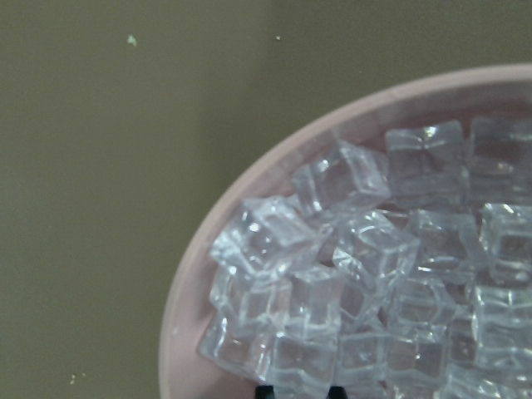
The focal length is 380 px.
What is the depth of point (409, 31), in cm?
17.8
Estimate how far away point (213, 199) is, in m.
0.22
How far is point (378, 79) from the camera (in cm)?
18.6
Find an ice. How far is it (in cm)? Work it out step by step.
Pixel: (427, 174)
Edge pixels: (422, 127), (431, 207)
Span in the image = √((431 - 422)² + (207 - 127)²) = 81 px
Physical span ≈ 3.0 cm
Depth = focal length × physical span / span in the image = 380 × 3.0 / 81 = 14.1 cm
